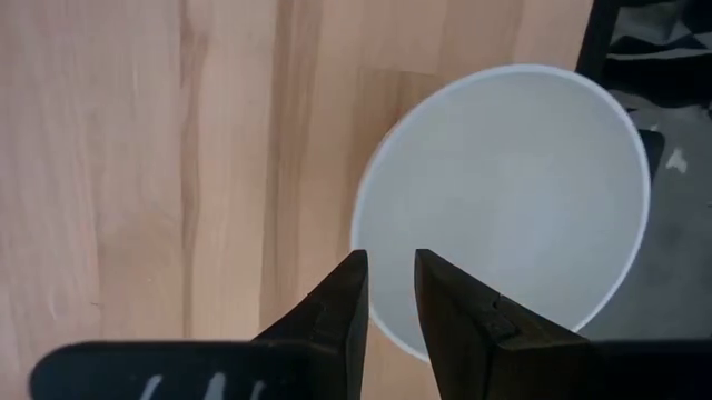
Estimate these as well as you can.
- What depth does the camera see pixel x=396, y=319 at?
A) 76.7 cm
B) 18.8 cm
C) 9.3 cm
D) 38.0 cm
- B
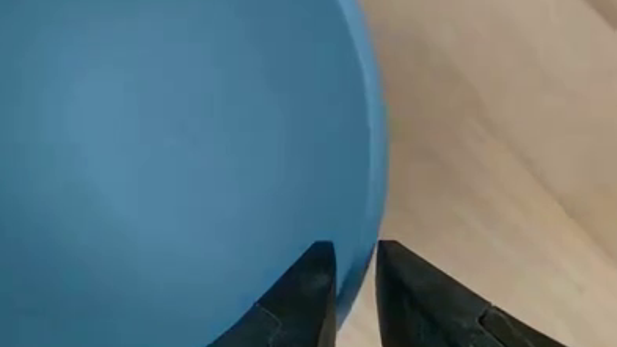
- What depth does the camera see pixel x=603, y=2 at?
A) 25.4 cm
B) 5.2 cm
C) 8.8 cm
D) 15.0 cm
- D
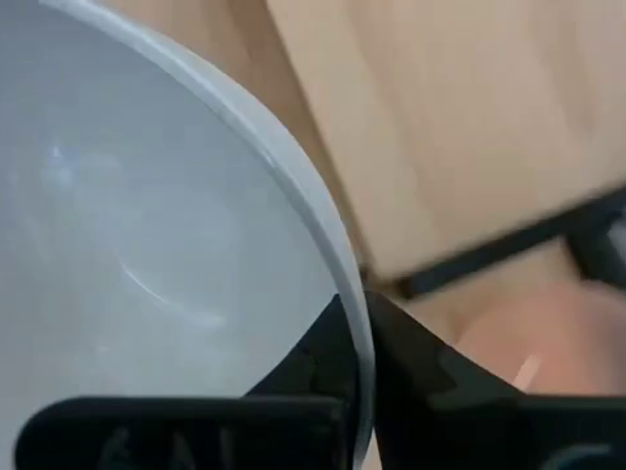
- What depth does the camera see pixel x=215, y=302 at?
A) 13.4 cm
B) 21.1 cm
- A
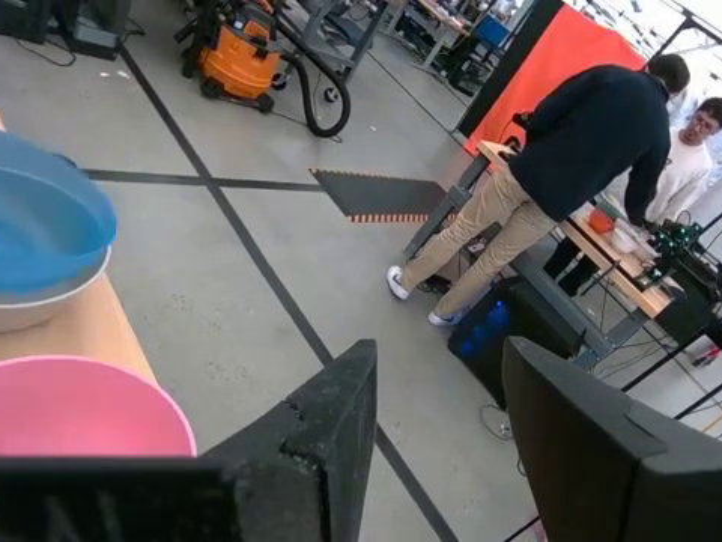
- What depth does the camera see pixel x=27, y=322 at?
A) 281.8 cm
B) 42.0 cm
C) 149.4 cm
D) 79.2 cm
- B
